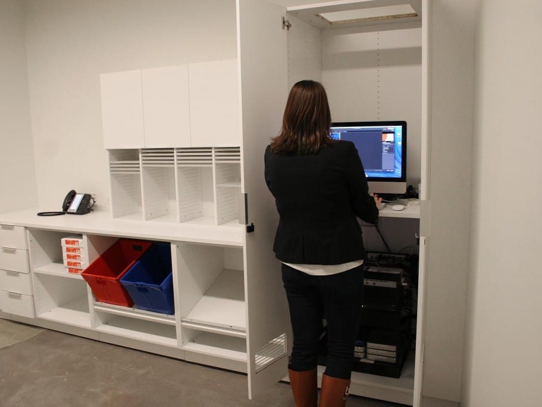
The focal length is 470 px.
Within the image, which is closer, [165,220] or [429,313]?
[429,313]

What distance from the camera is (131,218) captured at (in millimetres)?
3473

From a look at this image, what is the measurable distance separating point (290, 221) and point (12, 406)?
77.0 inches

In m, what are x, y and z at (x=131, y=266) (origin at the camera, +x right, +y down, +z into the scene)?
(-0.91, 0.41, 3.05)

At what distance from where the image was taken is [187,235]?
2.83m

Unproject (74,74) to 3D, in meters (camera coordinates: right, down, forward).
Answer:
(-1.67, -1.09, 3.94)

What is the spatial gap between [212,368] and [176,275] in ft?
2.17

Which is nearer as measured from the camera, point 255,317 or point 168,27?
point 255,317

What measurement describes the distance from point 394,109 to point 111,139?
1960 millimetres

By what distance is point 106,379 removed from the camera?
113 inches

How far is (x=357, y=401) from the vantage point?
2542 mm

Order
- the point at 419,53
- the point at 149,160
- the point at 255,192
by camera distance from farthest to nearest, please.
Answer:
the point at 149,160
the point at 419,53
the point at 255,192

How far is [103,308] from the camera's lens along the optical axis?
10.5 feet

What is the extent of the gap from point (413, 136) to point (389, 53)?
0.52 metres

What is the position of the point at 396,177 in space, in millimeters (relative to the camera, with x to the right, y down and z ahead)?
(683, -139, 2562)

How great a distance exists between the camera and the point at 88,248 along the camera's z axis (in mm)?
3204

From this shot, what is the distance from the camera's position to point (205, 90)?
296cm

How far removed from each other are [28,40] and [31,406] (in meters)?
3.09

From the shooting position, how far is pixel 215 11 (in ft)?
11.0

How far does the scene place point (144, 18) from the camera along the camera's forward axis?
11.8 feet

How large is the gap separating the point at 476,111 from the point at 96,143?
9.90 ft

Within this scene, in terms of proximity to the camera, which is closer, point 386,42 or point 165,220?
point 386,42

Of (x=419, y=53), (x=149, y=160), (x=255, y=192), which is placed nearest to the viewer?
(x=255, y=192)
